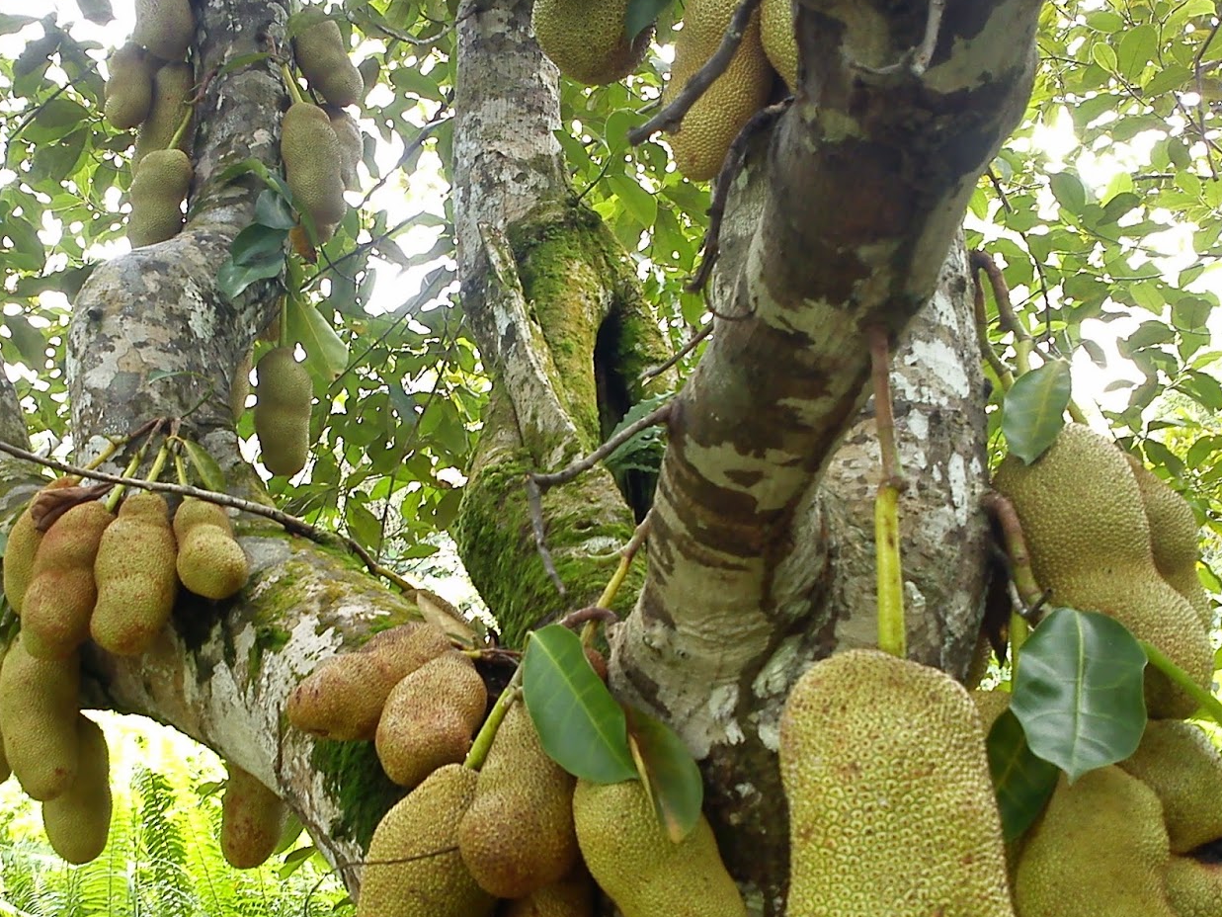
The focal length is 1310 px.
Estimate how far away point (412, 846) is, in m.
1.250
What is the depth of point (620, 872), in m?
1.132
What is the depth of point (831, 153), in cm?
79.5
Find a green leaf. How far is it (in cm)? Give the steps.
Location: (1082, 692)
Edge pixels: (1077, 611), (1085, 772)
Span in the image = √((1085 - 1077)² + (772 - 611)²) = 161 px
Physical span ≈ 12.7 cm
Distance = focal length × physical span / span in the image = 1310 × 12.7 / 161 = 103.3 cm
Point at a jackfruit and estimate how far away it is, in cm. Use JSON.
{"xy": [898, 887], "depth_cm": 92.4}
